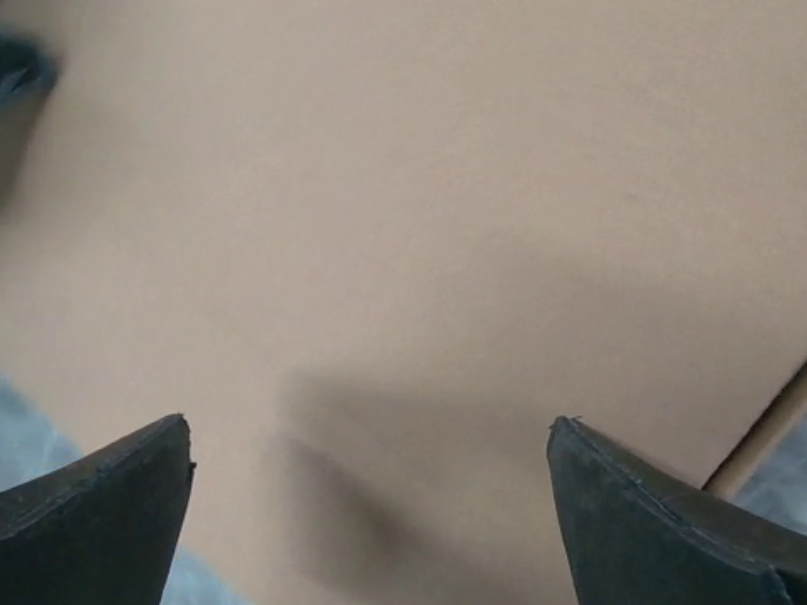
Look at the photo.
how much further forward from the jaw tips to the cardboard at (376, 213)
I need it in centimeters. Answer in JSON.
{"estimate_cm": 5.4}
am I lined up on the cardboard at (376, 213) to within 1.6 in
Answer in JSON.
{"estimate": true}
